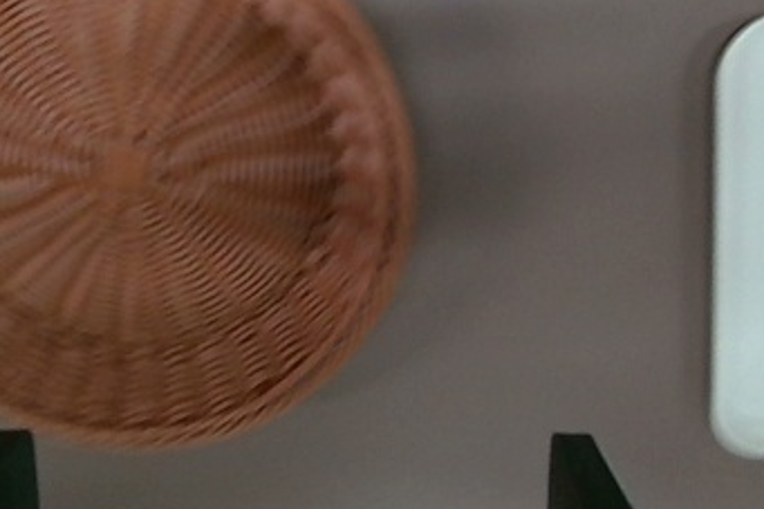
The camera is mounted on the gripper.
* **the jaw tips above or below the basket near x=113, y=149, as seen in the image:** below
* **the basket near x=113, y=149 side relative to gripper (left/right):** left
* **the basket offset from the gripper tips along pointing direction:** 12 in
